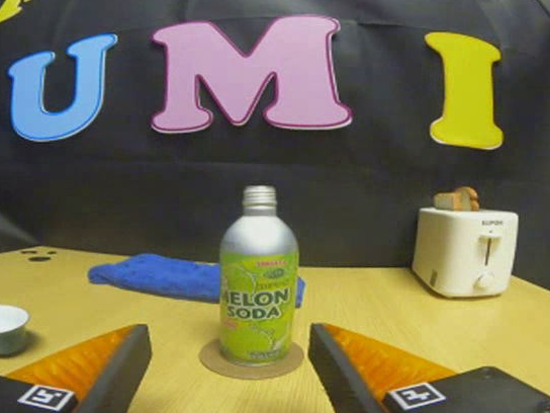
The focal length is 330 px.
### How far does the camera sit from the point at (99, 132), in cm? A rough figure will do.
57 centimeters

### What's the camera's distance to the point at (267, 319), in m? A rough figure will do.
0.26 meters

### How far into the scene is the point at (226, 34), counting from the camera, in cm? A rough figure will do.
53 centimeters

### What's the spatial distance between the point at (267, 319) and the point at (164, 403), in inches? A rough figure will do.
5 inches

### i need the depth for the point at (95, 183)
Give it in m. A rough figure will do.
0.60 meters

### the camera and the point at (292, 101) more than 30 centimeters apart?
Yes

